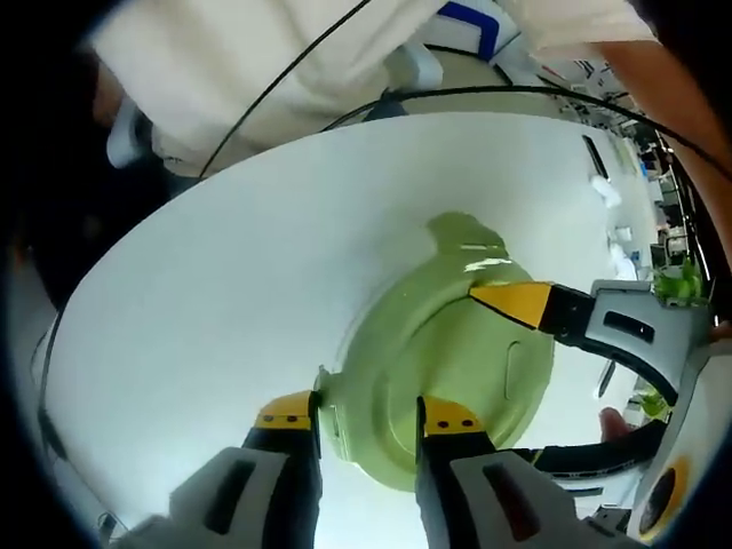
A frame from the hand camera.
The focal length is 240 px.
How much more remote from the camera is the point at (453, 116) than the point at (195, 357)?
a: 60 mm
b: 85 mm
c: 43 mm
b: 85 mm

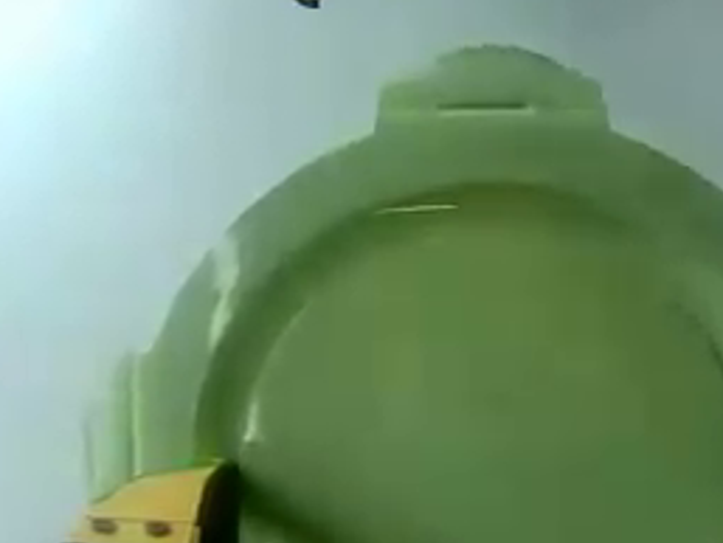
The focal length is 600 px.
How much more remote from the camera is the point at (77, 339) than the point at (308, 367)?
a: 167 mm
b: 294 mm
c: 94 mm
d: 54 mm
c: 94 mm

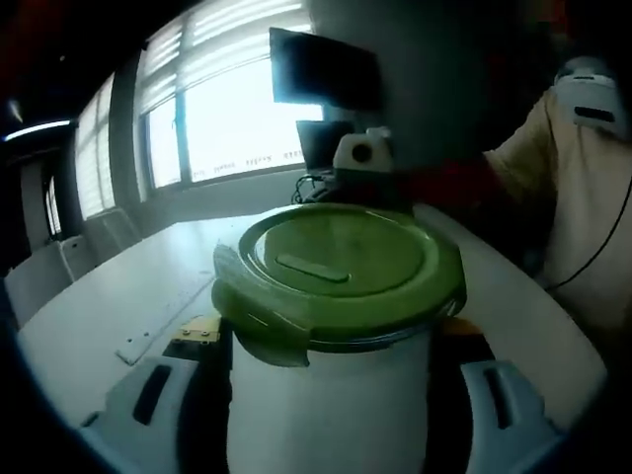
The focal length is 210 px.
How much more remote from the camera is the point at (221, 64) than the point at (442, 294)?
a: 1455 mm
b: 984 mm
b: 984 mm

